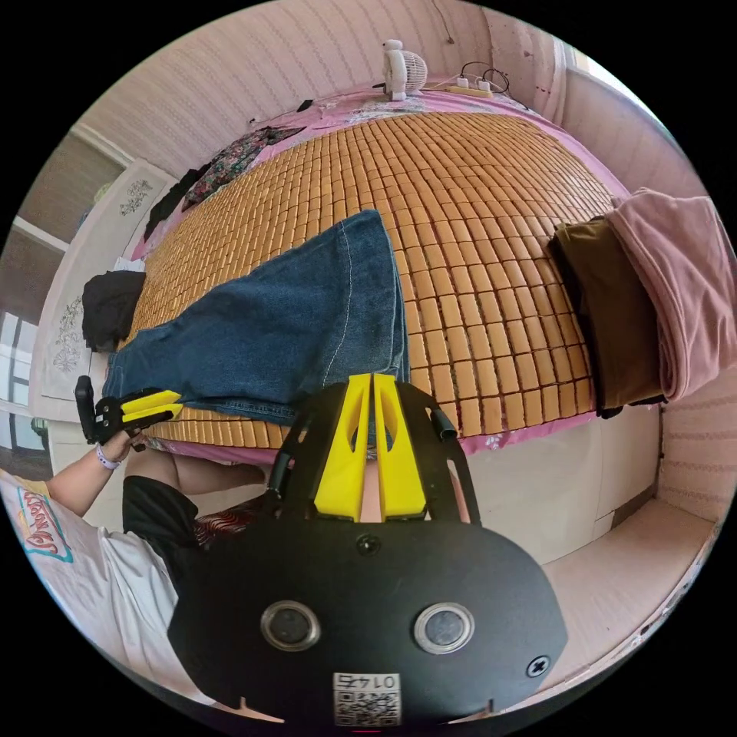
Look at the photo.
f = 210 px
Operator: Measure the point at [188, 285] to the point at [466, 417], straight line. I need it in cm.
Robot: 62.6 centimetres
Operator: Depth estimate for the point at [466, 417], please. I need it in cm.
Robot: 20.4 centimetres
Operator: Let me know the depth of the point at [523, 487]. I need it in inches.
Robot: 23.7 inches
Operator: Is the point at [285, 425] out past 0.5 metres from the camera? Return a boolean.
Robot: false
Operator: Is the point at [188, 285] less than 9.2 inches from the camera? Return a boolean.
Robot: false
